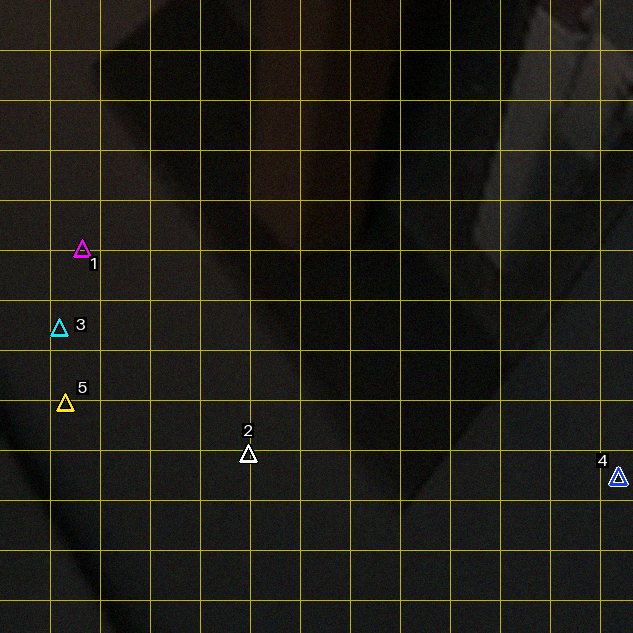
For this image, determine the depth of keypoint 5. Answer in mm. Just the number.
312
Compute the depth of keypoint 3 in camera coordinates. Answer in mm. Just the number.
308
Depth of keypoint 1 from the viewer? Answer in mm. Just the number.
298
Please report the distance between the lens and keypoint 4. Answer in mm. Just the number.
225
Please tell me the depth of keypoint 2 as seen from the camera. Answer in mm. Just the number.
278
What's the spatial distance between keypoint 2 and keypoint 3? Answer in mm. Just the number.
80
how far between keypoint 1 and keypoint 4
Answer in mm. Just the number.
174
